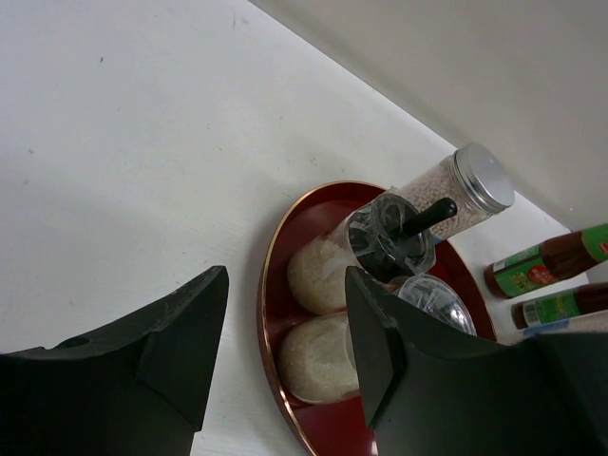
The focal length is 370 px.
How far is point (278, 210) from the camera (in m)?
0.35
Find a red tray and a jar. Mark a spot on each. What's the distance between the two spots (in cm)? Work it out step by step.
Red tray: pixel (330, 429), depth: about 28.4 cm
Jar: pixel (469, 176), depth: about 26.6 cm
Difference across the image: about 21.7 cm
Depth difference = 28.4 - 26.6 = 1.8 cm
Distance = sqrt(difference across the image^2 + depth difference^2) = sqrt(21.7^2 + 1.8^2) = 21.8 cm
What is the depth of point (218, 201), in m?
0.32
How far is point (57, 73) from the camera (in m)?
0.29
